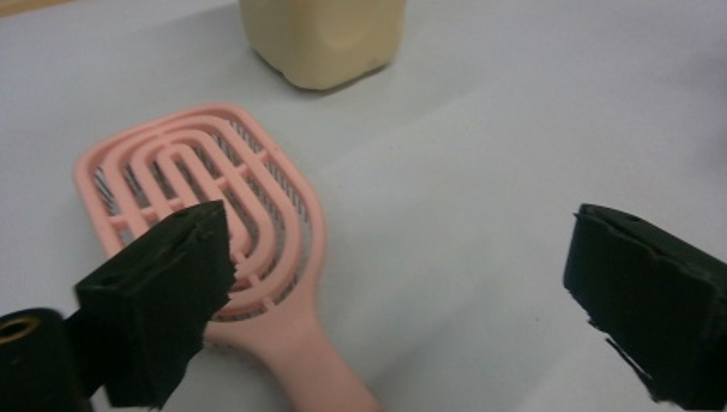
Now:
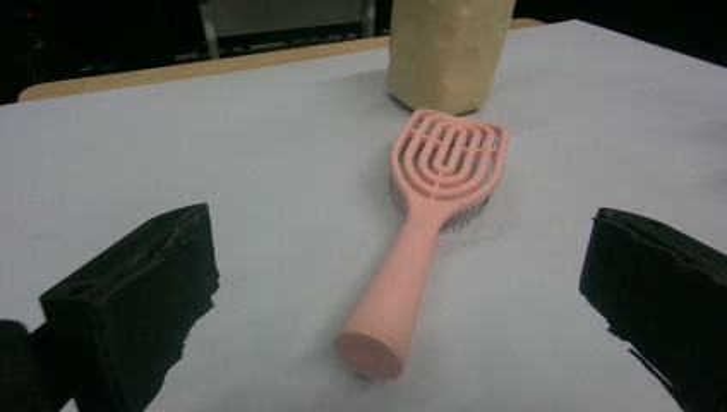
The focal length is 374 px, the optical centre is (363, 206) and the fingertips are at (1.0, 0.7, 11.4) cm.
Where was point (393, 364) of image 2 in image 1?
out of view
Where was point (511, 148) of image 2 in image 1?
[432, 134]
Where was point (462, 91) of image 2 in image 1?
[353, 47]
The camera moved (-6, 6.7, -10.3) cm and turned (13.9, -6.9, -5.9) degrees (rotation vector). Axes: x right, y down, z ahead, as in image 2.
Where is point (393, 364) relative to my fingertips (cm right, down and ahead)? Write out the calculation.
Match in image 1: out of view, so can't triangulate
Depth by eye ≈ 15.0 cm
Right of the camera = (x − centre x) × depth / focal length = (393 − 363) × 15.0 / 374 = 1.2 cm
Down from the camera = (y − centre y) × depth / focal length = (364 − 206) × 15.0 / 374 = 6.3 cm
Offset = (right, down, depth) − fingertips = (1.2, 6.3, 15.0) − (1.0, 0.7, 11.4) = (0.2, 5.6, 3.6) cm
Between the fingers? no
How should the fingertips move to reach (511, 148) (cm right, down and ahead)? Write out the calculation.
Match in image 1: (432, 134)
Lens distortion: small
With the camera's turn undone = (432, 134) rotated by (-13.9, 6.9, 5.9) degrees = (481, 235)
Parallax in y = 235 − 148 = 87 px
Pixels from centre = 235 − 206 = 29 px
Depth = (focal length × move down − pixels from centre × move ahead) / parallax = (374 × 6.7 − 29 × (-10.3)) / 87 = (2505.8 − (-298.7)) / 87 = 2804.5 / 87 = 32.2 cm
Right of the camera = (x − centre x) × depth / focal length = (511 − 363) × 32.2 / 374 = 12.7 cm
Down from the camera = (y − centre y) × depth / focal length = (148 − 206) × 32.2 / 374 = -5.0 cm
Offset = (right, down, depth) − fingertips = (12.7, -5.0, 32.2) − (1.0, 0.7, 11.4) = (11.7, -5.7, 20.8) cm
Between the fingers? no
